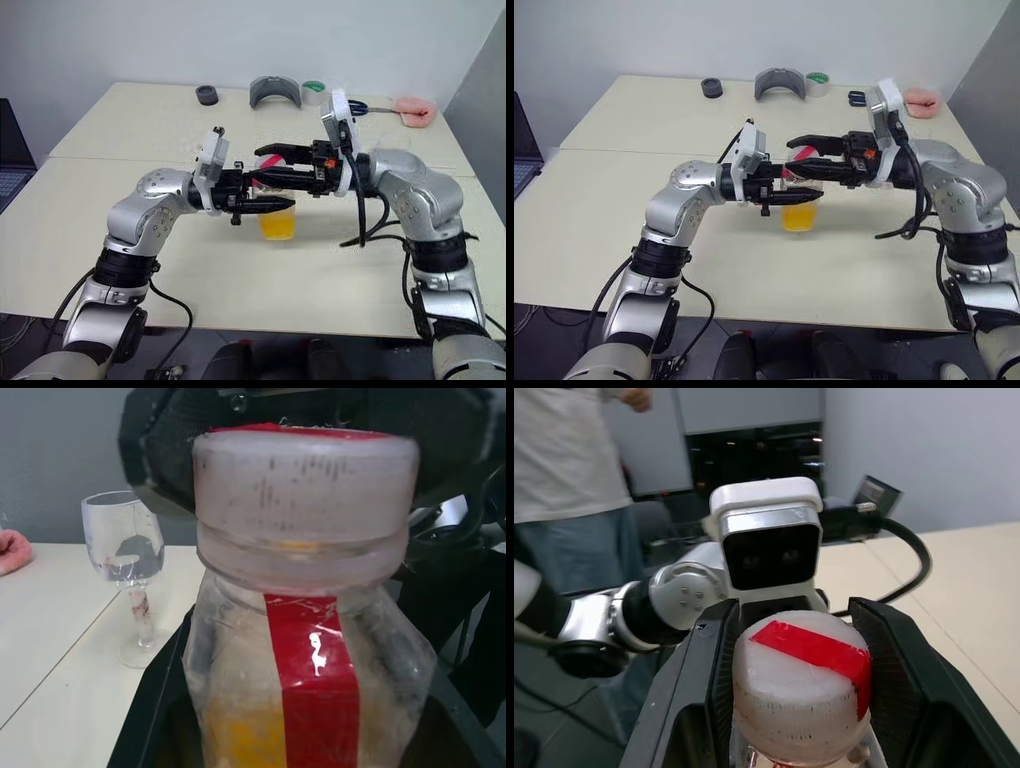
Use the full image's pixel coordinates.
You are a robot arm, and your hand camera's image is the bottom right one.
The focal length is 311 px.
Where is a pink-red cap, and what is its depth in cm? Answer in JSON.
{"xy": [800, 678], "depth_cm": 7.5}
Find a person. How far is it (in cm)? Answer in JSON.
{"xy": [568, 458], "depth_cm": 85.5}
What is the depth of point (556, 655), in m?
0.26
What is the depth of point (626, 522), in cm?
99.6
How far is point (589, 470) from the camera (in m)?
0.88
